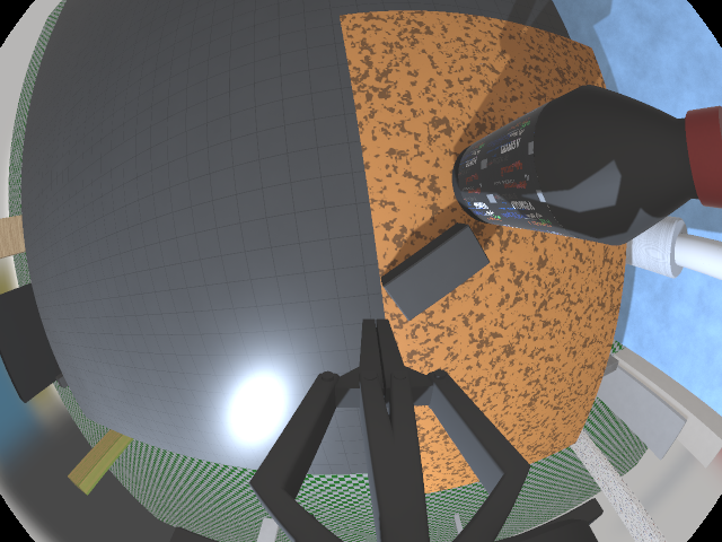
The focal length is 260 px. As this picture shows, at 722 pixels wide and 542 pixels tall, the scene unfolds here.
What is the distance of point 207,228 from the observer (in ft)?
0.661

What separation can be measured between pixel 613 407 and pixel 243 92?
242.5 centimetres

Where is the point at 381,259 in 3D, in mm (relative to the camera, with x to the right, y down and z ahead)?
(16, -9, 206)

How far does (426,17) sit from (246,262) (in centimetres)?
27.6

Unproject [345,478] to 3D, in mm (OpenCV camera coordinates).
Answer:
(-108, 1473, 1474)

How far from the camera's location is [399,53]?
6.54 inches

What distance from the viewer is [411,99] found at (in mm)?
176

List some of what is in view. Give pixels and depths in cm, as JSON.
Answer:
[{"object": "block", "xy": [434, 270], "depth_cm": 18.0}, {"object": "bottle", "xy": [592, 167], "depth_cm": 5.8}]

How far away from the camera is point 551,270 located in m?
0.205

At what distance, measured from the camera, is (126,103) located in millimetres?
168

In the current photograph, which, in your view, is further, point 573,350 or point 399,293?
point 573,350

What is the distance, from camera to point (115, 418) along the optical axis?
275 millimetres

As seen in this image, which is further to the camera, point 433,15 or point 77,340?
point 77,340

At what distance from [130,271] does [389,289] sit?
10.81 inches

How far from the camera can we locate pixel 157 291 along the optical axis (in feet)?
0.708

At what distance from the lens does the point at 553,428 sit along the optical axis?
0.255 m

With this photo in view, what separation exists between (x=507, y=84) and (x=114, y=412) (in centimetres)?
71.1

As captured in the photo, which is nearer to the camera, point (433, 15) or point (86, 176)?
point (433, 15)
